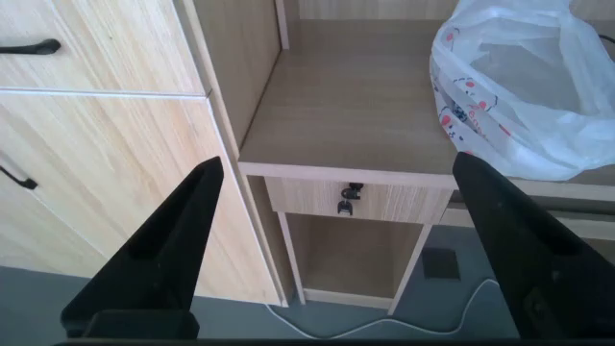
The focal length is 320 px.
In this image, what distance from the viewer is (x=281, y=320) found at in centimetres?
95.2

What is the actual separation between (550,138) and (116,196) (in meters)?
0.636

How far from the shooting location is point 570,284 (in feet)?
0.239

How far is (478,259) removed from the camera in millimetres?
1033

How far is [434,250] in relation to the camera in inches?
41.86

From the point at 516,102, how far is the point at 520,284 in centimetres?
32.1

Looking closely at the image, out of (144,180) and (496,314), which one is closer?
(144,180)

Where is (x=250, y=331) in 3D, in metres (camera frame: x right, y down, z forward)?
(-0.180, 0.453, 0.938)

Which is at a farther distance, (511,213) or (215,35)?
(215,35)

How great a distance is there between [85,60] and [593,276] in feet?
1.448

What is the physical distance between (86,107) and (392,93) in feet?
1.466

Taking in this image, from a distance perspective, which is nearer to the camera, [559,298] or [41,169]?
[559,298]

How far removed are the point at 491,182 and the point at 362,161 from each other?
33.3 centimetres

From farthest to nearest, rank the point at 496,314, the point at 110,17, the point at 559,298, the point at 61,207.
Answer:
the point at 496,314 → the point at 61,207 → the point at 110,17 → the point at 559,298

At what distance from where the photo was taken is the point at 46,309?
0.986m

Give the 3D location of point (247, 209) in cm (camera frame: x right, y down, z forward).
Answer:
(-10.7, 5.1, 53.3)

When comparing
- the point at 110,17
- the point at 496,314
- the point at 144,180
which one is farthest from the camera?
the point at 496,314

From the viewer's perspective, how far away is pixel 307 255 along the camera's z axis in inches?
35.38

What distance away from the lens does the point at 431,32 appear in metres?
0.644

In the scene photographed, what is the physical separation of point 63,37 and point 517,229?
1.400 feet

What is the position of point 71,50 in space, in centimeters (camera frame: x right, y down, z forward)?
(-25.8, -13.8, 33.6)

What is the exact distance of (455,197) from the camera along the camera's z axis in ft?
1.621

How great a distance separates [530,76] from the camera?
477 millimetres
